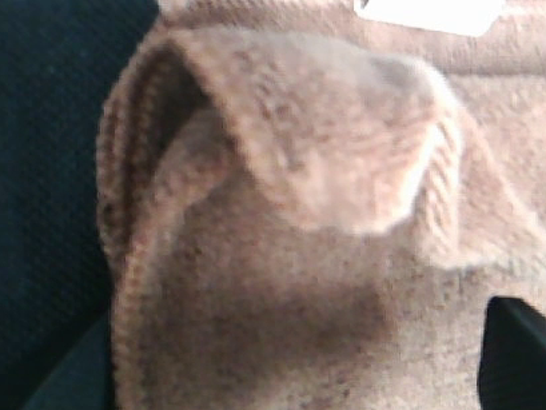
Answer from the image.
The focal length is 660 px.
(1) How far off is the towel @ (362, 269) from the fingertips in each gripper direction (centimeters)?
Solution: 1.2 to the right; 0.6 up; 1.9 forward
